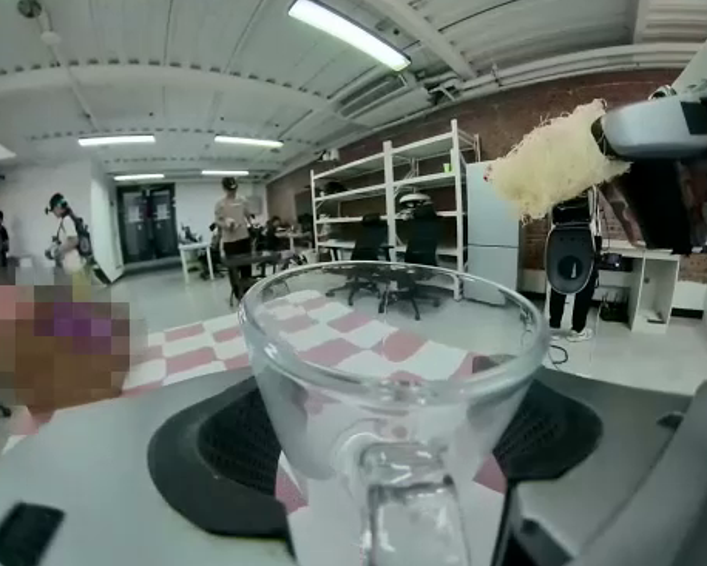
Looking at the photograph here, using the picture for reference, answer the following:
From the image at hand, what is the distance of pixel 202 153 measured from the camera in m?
4.62

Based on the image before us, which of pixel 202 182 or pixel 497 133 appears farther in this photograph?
pixel 202 182

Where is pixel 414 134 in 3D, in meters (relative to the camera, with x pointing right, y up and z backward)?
(0.891, 2.256, -3.011)

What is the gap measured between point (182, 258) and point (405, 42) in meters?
5.37

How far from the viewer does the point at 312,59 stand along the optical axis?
6.495 feet

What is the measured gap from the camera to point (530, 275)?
7.546ft

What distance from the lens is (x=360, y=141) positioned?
389.9 centimetres

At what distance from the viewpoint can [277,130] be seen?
4.04 metres

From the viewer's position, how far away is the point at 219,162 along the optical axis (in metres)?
5.16

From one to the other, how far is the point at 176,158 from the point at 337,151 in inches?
168.27

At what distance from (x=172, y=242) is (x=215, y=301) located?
12.113 feet

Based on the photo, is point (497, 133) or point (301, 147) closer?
point (497, 133)

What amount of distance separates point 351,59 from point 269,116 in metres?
2.05

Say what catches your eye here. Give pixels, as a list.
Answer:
- scrubber (551, 159)
- cup (391, 386)

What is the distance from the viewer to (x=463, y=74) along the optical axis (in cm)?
190.7

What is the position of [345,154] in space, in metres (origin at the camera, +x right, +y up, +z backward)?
(-0.225, 2.589, -4.293)

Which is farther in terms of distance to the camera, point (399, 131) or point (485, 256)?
point (399, 131)

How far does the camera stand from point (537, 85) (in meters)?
1.55
